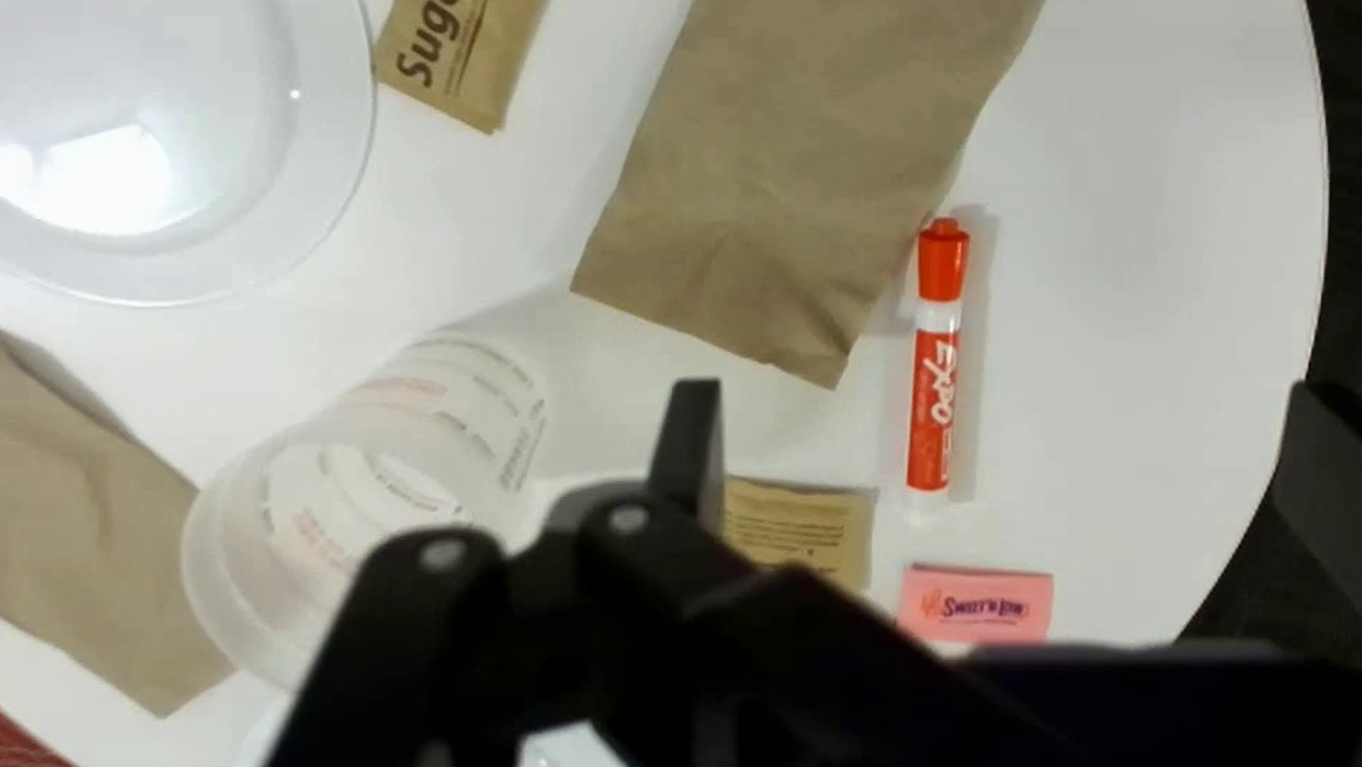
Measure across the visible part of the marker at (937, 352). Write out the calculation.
Real size ≈ 11.4 cm
Endpoints: (928, 511), (945, 217)
Size in pixels = √((945 - 928)² + (511 - 217)²) = 294 px
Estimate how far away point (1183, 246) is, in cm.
37.7
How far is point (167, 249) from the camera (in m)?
0.376
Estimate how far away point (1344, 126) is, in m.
1.113
